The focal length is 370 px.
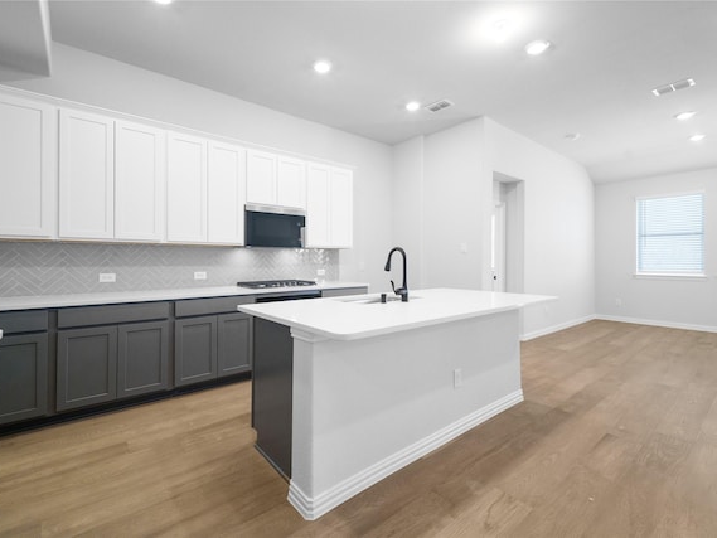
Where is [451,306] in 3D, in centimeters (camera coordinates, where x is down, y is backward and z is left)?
(23, -225, -56)

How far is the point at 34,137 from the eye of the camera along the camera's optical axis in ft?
8.32

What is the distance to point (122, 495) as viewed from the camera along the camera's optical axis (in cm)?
180

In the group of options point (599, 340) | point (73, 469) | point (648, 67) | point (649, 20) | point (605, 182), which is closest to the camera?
point (73, 469)

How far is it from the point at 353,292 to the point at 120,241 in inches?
93.7

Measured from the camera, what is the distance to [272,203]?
387 centimetres

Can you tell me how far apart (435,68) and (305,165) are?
165 cm

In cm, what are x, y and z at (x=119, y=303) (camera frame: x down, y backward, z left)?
(25, -268, 180)

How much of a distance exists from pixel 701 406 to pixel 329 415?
3.19 m

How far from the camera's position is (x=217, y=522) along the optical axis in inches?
65.0

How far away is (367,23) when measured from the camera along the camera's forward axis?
2.72 m

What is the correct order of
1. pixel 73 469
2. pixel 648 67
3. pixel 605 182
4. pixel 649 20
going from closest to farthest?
1. pixel 73 469
2. pixel 649 20
3. pixel 648 67
4. pixel 605 182

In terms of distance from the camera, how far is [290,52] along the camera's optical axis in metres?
3.06

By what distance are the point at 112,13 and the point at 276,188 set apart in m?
1.87

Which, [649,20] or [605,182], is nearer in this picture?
[649,20]

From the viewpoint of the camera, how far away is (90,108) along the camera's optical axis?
277cm

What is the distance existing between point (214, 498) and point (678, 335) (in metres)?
6.84

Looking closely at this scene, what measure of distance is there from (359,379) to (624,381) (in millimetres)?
3099

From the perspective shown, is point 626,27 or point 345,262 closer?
point 626,27

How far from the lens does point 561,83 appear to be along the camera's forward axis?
3.67m

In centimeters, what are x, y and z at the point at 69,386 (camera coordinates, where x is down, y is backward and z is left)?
(82, -249, 202)

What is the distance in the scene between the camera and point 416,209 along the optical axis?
203 inches

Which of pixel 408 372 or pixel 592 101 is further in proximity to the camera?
pixel 592 101
